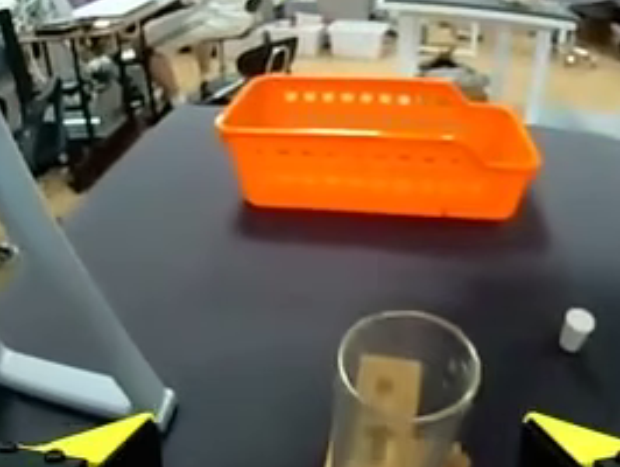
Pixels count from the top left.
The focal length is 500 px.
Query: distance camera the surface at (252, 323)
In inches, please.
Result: 14.0in
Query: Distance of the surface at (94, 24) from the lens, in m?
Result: 1.618m
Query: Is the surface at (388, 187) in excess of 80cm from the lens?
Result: no
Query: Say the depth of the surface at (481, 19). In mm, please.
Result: 1485mm
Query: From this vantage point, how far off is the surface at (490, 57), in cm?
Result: 346.0cm
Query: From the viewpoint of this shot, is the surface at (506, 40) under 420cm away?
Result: yes
